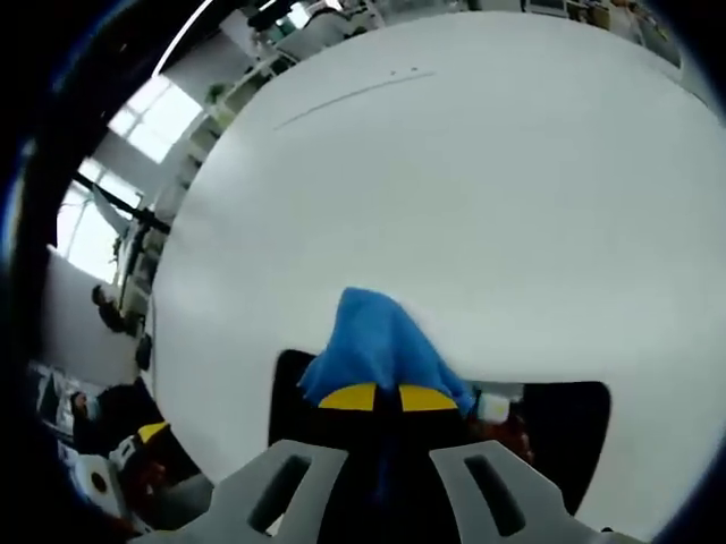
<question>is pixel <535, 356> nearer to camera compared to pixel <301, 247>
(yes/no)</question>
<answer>Yes.</answer>
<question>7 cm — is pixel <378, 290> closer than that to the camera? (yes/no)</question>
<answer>No.</answer>
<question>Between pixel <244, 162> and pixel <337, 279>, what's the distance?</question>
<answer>Straight line: 36.8 cm.</answer>
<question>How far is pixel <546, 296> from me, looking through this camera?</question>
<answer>Pixel <546, 296> sits about 11.5 cm away.</answer>
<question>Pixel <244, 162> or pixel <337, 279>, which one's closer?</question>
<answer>I'd say pixel <337, 279>.</answer>
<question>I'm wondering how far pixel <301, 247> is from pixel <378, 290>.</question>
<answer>I get 9.1 cm.</answer>
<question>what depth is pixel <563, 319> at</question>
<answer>Estimated at 10.6 cm.</answer>
